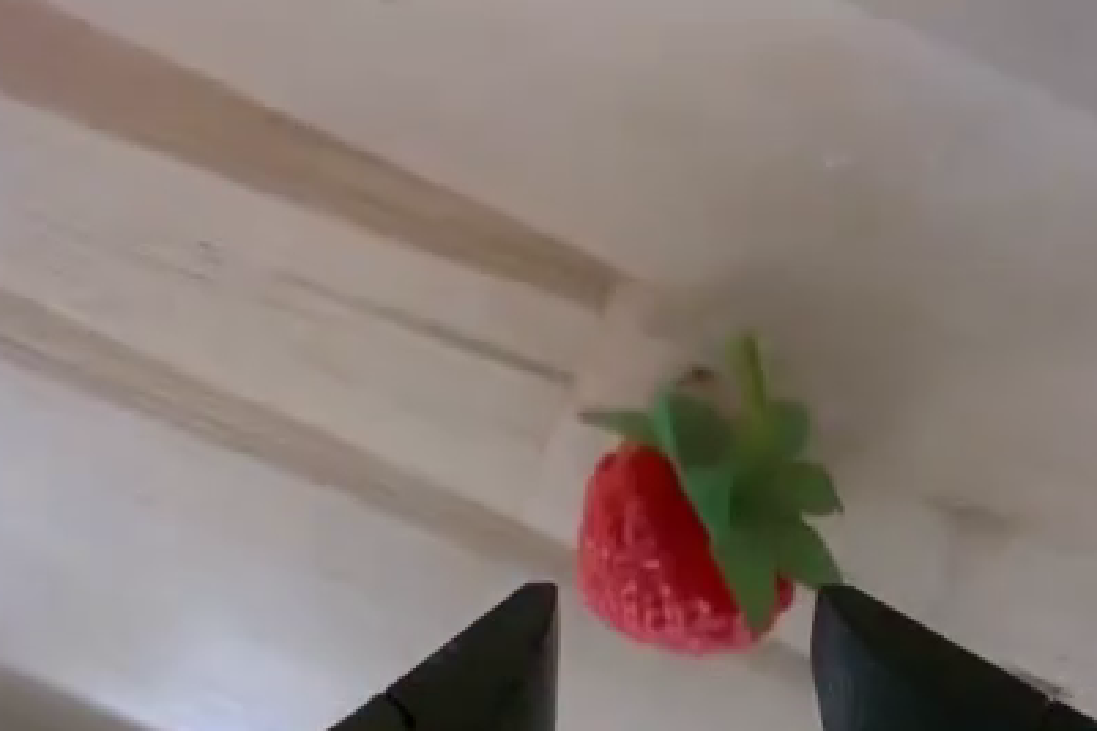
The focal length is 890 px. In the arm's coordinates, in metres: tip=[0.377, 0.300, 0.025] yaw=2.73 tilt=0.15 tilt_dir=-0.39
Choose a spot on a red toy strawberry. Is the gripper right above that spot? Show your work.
Red toy strawberry: at (704, 494)
Where the gripper would land: (710, 588)
Offset right in the image ≈ -0.001 m
Offset up in the image ≈ 0.010 m
Image right, in the arm's axes = (cos(yaw), sin(yaw)) = (cos(2.73), sin(2.73)) = (-0.916, 0.400)
Image up, in the arm's axes = (-sin(yaw), cos(yaw)) = (-0.400, -0.916)
Move = offset right × image right + offset up × image up = -0.001 × (-0.916, 0.400) + 0.010 × (-0.400, -0.916) = (-0.003, -0.010) m
Target = tip + move = (0.377, 0.300) + (-0.003, -0.010) = (0.374, 0.290) m
Distance to move = √((-0.003)² + (-0.010)²) = 0.010 m
Lined up (within 0.02 m)? 0.010 < 0.02, so yes
